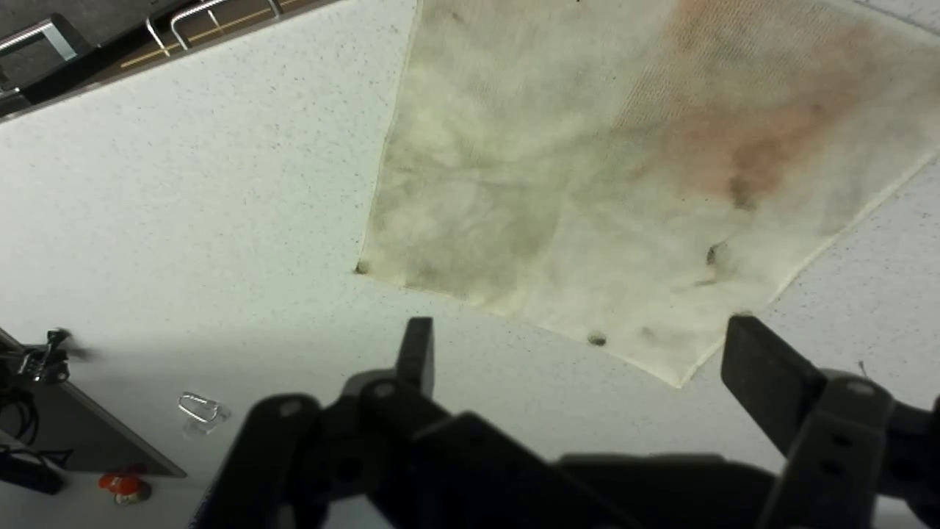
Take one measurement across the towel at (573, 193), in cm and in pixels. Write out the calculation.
Real size ~ 32.3 cm
Opposite edges: (374, 193), (892, 193)
Apparent size = 892 - 374 = 518 px
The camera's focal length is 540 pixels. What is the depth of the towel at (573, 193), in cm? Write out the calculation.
Distance from the camera = focal length * real size / apparent size = 540 * 32.3 / 518 = 33.7 cm
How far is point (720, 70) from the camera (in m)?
0.286
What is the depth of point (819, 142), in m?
0.300
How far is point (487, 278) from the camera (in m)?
0.427
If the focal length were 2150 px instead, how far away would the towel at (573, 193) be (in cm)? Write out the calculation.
Distance from the camera = focal length * real size / apparent size = 2150 * 32.3 / 518 = 134.1 cm
